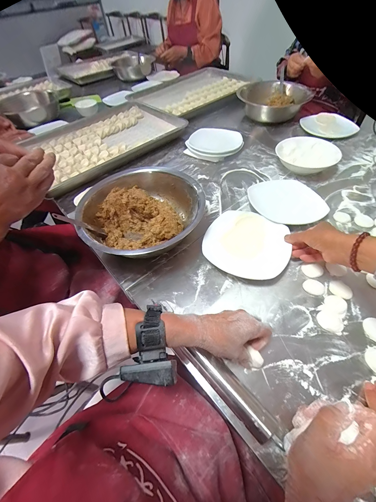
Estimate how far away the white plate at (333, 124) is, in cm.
84.0
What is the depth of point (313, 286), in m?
0.427
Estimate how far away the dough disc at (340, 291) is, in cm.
42.2
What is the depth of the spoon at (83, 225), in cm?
46.6
